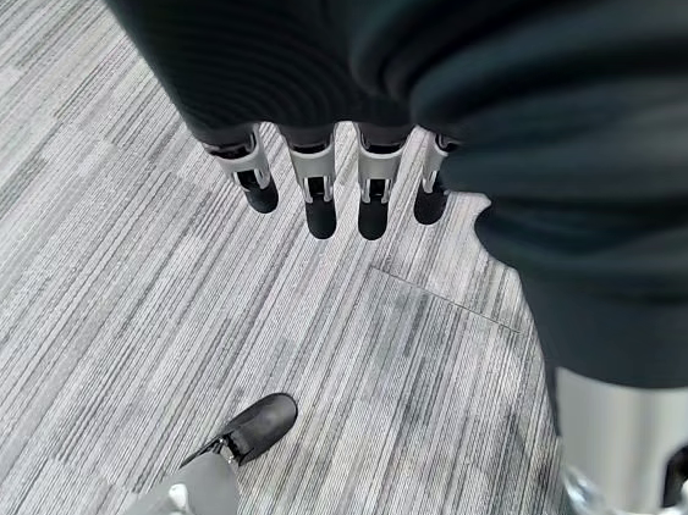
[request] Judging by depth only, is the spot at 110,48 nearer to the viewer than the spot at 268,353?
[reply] no
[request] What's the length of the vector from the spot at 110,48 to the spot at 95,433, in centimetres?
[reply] 58.8 centimetres
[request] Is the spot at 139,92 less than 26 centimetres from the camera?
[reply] no
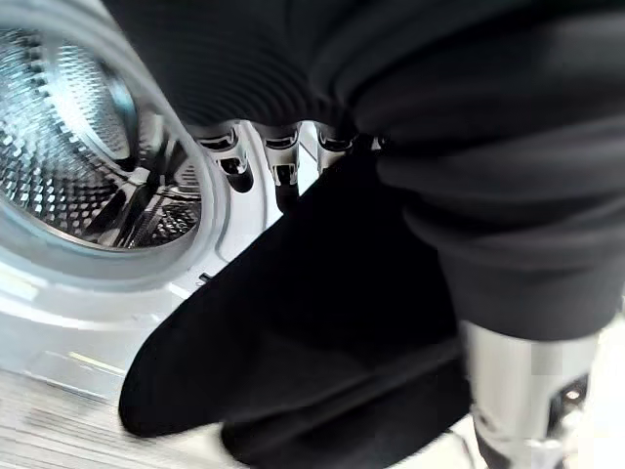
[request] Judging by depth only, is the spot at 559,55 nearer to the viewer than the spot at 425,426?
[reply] yes
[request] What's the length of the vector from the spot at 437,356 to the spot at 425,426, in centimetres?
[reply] 4.5 centimetres
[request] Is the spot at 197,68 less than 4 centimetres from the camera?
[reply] no
